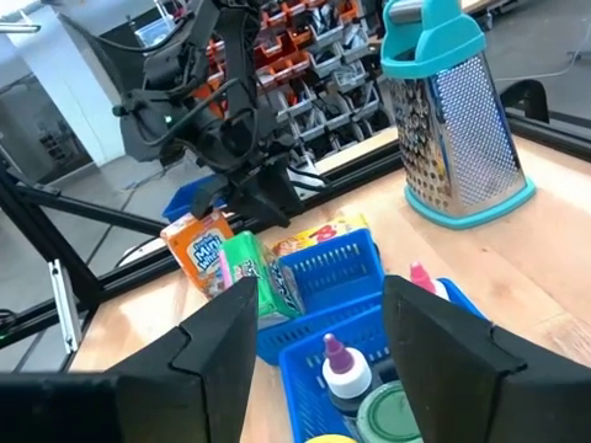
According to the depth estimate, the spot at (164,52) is 0.486m from the camera.
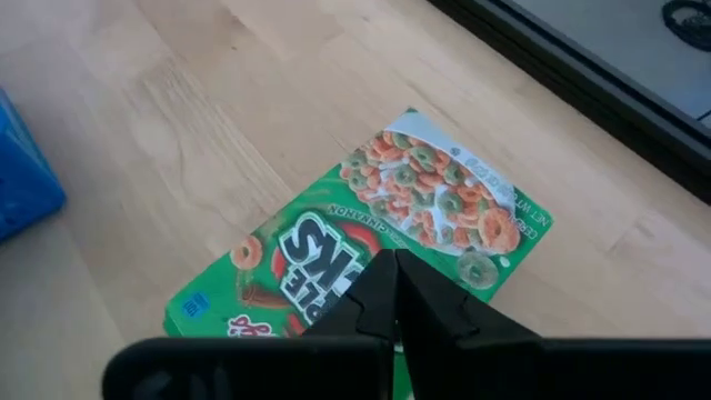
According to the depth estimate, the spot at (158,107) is 0.200m from the camera.
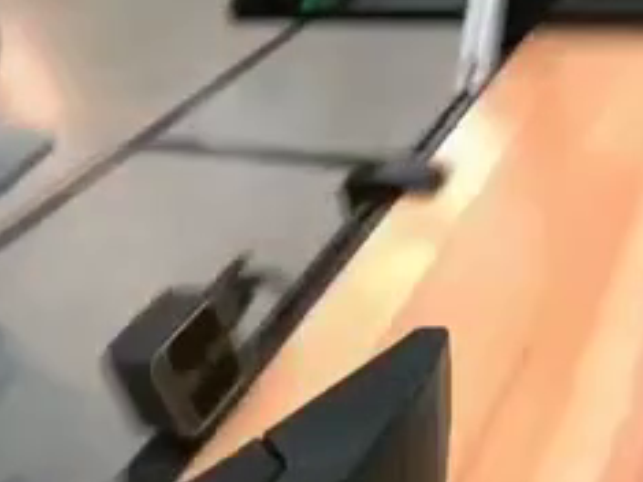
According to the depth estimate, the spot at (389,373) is 0.090m from the camera.
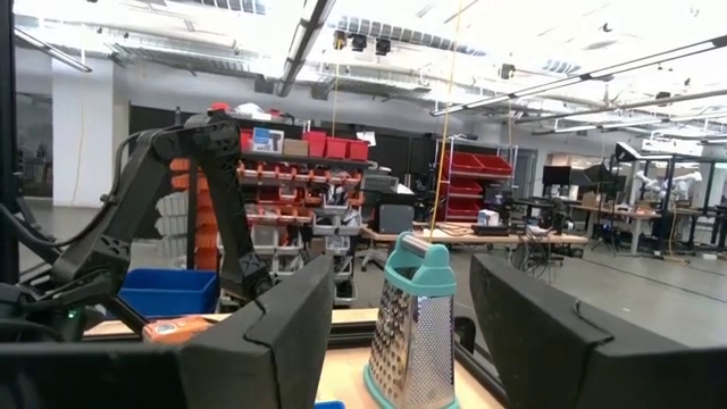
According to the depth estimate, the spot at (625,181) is 5.379m from the camera.
